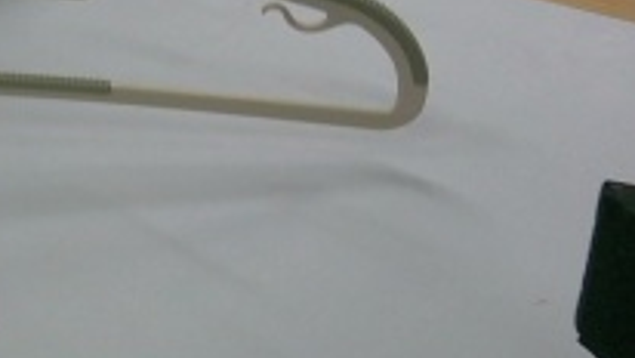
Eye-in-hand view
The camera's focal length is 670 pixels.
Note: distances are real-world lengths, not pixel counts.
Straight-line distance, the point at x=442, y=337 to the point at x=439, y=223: 6 centimeters.
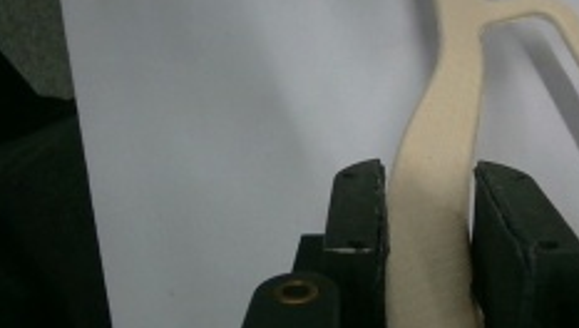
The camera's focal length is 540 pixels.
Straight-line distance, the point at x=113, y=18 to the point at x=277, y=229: 9 centimeters.
